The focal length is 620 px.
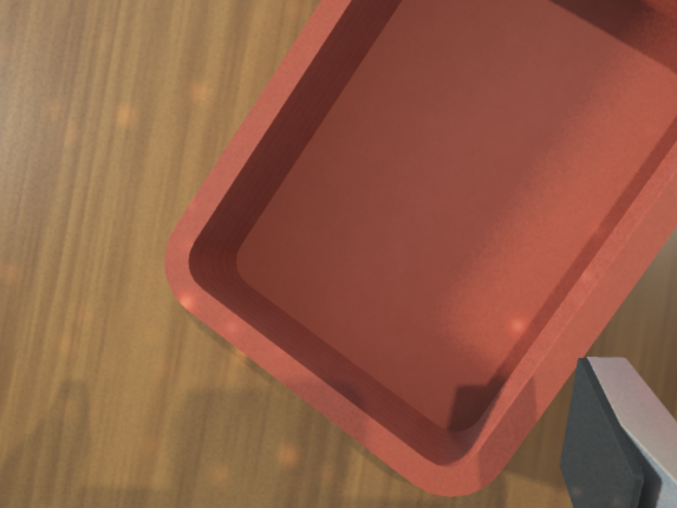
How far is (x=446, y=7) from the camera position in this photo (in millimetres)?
168

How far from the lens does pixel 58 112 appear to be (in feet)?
0.655

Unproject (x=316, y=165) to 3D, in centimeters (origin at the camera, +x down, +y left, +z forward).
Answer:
(-2.5, 0.6, 17.6)

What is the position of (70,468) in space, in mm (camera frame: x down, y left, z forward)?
(66, 82, 197)

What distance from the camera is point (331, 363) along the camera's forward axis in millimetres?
161

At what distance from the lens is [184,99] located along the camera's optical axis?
0.621 ft

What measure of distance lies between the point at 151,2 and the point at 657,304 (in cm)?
17.1

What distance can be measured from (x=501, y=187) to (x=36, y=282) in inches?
5.76

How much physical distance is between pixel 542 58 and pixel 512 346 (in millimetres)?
77

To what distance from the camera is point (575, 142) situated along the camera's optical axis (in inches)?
6.27

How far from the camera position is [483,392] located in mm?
164

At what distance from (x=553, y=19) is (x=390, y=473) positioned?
13.1 cm

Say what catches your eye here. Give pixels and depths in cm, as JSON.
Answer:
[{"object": "tray", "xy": [476, 168], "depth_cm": 16.5}]

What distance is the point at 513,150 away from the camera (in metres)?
0.163

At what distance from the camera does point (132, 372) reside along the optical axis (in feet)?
0.631
